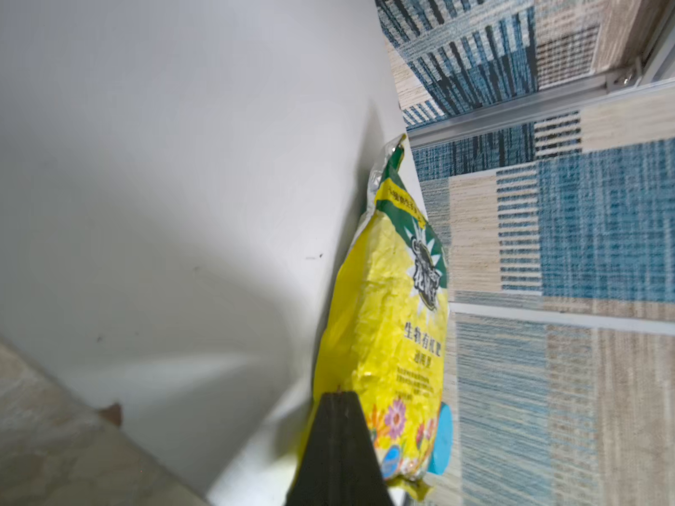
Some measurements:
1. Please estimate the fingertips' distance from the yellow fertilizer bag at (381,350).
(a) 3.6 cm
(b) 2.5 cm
b
